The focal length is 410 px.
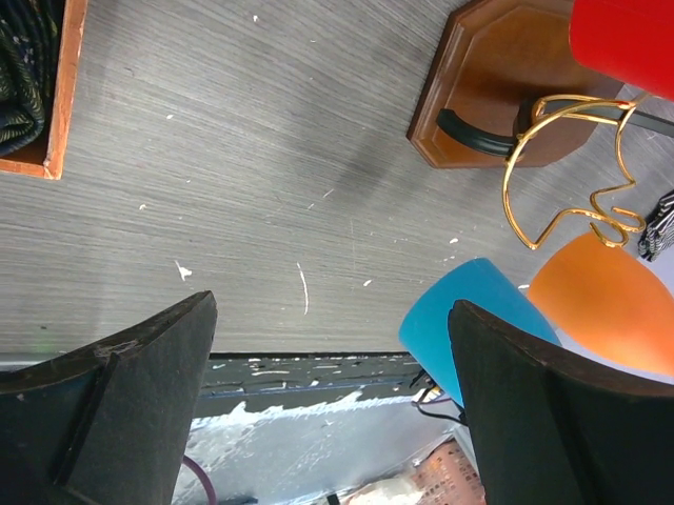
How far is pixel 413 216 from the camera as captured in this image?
1.288ft

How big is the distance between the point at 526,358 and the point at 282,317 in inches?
13.41

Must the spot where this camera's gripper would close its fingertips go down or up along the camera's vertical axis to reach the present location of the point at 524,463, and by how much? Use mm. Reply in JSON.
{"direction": "down", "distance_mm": 29}

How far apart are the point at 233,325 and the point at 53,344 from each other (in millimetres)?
142

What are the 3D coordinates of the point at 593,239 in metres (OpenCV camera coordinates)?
(0.198, -0.012, 0.316)

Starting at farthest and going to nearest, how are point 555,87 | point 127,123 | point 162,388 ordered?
point 555,87, point 127,123, point 162,388

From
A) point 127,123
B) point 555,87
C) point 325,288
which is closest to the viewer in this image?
point 127,123

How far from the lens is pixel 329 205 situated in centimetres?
33.8

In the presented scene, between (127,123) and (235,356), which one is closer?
(127,123)

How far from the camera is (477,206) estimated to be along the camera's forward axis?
0.426m

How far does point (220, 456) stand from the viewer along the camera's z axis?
560 mm

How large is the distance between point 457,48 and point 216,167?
7.01 inches

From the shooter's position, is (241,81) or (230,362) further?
(230,362)

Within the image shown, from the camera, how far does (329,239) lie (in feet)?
1.197

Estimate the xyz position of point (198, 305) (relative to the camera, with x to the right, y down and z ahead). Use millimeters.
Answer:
(-44, 16, 130)

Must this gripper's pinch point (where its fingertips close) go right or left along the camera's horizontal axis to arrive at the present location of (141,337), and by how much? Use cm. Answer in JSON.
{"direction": "left", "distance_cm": 4.5}

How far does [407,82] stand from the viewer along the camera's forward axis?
28.9 cm

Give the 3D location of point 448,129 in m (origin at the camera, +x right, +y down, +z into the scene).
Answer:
(0.067, -0.076, 0.250)

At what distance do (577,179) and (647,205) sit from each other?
0.740 feet

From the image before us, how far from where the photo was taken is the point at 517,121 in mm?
277

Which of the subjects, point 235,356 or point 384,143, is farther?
point 235,356

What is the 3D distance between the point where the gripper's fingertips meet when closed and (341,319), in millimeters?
318

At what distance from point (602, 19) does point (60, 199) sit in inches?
11.08

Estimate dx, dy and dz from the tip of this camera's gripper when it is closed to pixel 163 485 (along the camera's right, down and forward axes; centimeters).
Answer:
(-4.3, 4.3, -4.4)

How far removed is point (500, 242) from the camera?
1.632 feet

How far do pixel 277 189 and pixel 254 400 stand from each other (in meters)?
0.299

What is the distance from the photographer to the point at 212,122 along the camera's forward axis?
0.250 m
